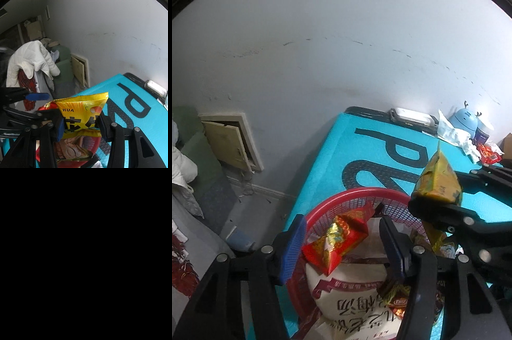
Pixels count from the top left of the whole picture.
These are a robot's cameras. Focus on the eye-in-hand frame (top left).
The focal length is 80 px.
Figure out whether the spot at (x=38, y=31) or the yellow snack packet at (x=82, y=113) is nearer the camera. The yellow snack packet at (x=82, y=113)
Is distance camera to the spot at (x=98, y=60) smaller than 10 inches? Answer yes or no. No
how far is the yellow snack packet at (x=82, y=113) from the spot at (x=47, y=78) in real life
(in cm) 61.7 centimetres
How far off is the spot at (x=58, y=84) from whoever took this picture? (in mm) 1021 millimetres
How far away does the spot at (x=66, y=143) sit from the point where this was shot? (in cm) 9.7 centimetres
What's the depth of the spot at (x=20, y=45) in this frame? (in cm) 217.0 centimetres
